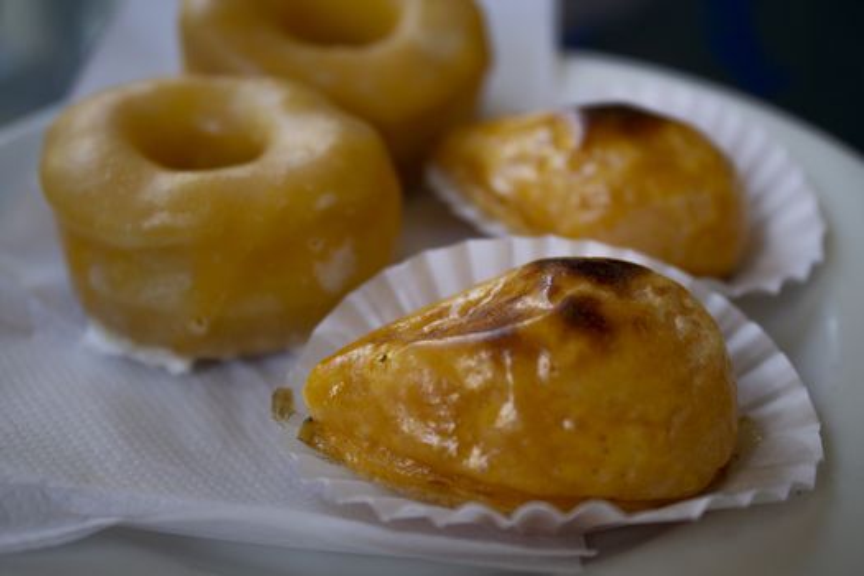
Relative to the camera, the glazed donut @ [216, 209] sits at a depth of 25.0 cm.
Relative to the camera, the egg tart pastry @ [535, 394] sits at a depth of 21.5 cm.
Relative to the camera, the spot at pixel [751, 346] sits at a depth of 24.3 cm.
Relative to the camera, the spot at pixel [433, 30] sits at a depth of 30.6 cm.
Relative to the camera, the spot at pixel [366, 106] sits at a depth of 29.4 cm.
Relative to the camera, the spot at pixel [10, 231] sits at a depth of 28.4 cm.
